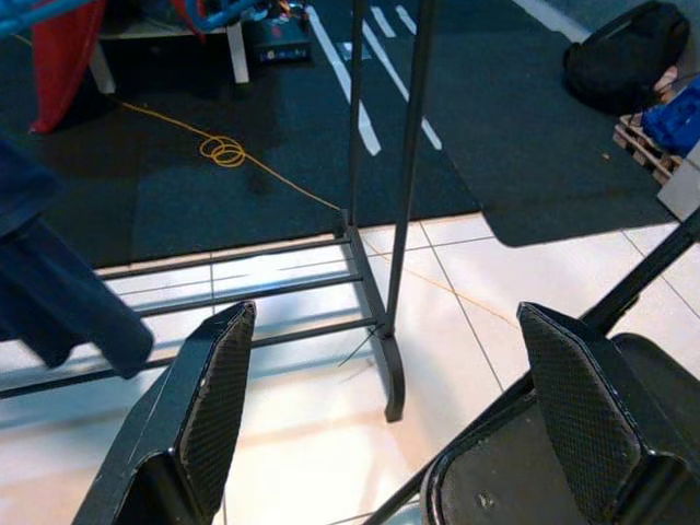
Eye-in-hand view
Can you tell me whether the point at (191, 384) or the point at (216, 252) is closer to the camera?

The point at (191, 384).

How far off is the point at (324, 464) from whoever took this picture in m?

Approximately 0.802 metres.

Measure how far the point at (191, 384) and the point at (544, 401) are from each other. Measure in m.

Approximately 0.078 metres.

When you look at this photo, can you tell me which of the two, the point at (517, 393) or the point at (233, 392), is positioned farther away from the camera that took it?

The point at (517, 393).

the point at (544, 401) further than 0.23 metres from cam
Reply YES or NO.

NO.

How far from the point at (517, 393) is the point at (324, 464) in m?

Approximately 0.427 metres.

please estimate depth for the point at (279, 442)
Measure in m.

Approximately 0.820 metres.

